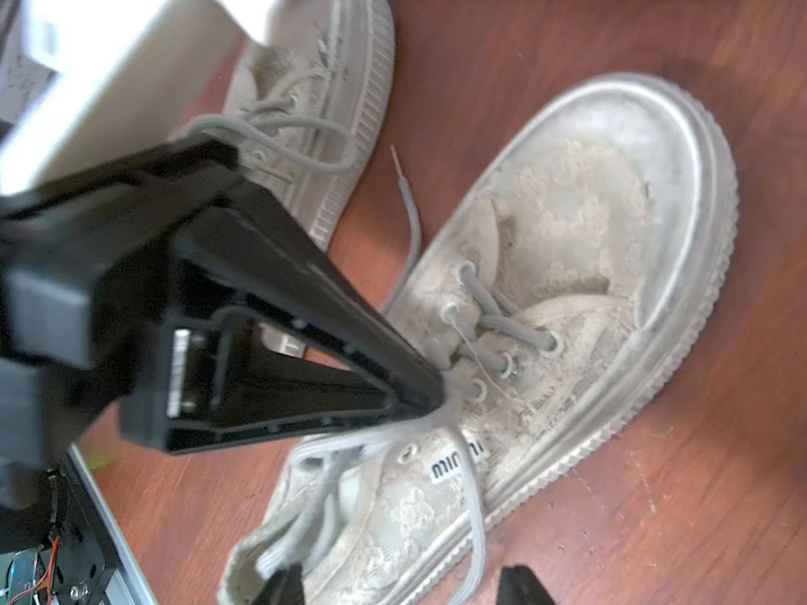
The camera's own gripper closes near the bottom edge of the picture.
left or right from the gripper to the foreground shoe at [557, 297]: right
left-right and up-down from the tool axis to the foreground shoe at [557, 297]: right: 5.2 centimetres and up: 3.0 centimetres
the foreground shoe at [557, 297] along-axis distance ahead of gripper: 8.2 centimetres
